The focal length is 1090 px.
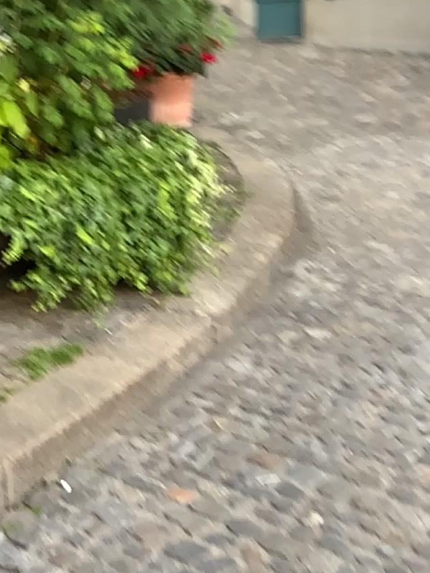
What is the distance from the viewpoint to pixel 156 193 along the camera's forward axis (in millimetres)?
4587

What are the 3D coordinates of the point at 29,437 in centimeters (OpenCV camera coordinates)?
(-59, 48, 345)

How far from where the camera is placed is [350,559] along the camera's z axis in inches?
113

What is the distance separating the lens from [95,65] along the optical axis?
4.28 meters

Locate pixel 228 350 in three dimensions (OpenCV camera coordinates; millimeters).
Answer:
(52, 257, 4357)

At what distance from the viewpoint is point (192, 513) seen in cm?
314

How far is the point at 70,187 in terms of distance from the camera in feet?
14.1

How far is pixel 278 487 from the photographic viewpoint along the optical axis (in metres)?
3.26

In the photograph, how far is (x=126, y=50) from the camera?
453cm

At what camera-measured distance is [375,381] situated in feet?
13.2

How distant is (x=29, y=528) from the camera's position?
3.11 m
